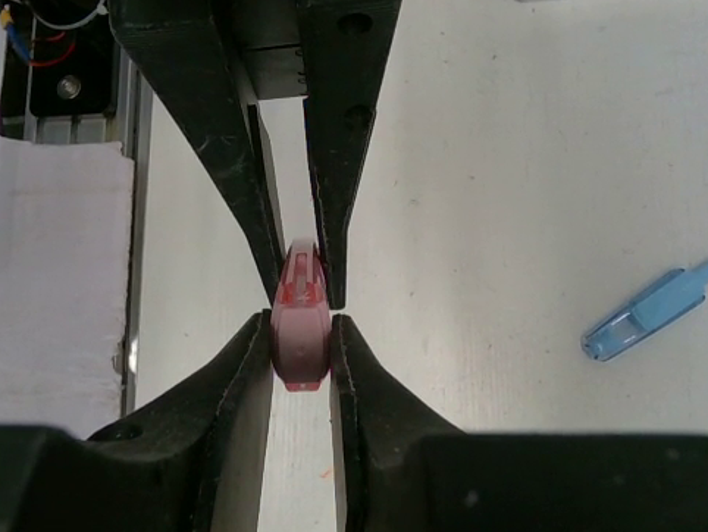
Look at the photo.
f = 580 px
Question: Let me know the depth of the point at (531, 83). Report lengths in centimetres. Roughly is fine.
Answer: Approximately 43 cm.

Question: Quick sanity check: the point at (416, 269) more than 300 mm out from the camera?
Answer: Yes.

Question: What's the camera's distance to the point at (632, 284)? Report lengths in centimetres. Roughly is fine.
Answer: Approximately 40 cm.

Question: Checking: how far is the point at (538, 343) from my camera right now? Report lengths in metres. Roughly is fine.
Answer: Approximately 0.40 m.

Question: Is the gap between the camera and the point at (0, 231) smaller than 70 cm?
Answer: Yes.

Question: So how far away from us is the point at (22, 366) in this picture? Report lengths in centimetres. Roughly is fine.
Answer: Approximately 42 cm.

